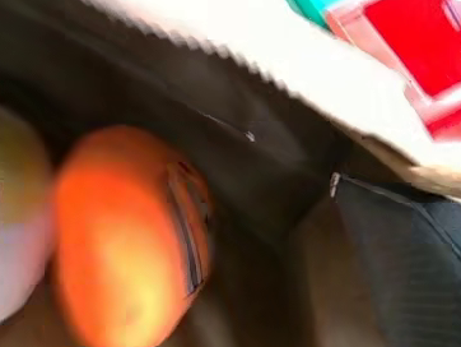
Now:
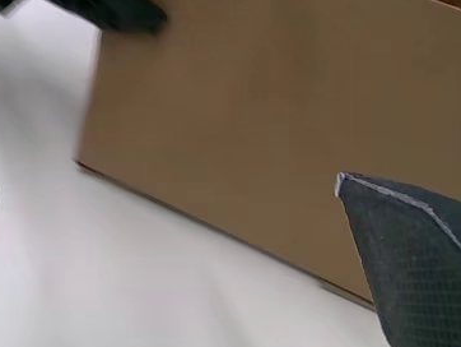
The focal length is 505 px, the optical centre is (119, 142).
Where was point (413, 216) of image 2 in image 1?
on the gripper
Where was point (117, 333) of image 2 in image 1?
out of view
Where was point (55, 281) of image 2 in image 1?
out of view
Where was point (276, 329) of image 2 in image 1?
out of view
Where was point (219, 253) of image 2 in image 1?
out of view
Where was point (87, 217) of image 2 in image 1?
out of view
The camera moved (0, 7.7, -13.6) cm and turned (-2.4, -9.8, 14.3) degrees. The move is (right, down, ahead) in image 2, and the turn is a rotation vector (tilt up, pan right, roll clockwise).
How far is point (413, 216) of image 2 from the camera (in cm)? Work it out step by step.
Match in image 1: it moves with the camera, so can't triangulate
Depth ≈ 7.6 cm
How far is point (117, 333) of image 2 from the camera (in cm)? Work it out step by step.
Match in image 1: out of view, so can't triangulate
Depth ≈ 23.3 cm
